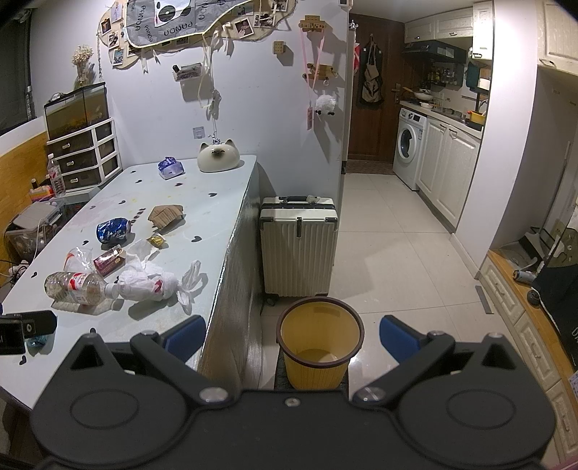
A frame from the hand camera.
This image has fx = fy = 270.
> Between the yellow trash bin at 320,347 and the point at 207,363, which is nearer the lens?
The point at 207,363 is closer.
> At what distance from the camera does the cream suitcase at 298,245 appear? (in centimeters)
Looks like 122.6 centimeters.
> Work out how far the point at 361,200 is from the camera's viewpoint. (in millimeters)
2453 millimeters, roughly.
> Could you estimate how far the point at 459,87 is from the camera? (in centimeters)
That's 209.3 centimeters.
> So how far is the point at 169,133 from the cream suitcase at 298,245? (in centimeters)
Straight line: 83.1 centimeters.
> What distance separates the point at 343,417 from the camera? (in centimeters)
About 4.8 centimeters from the camera.
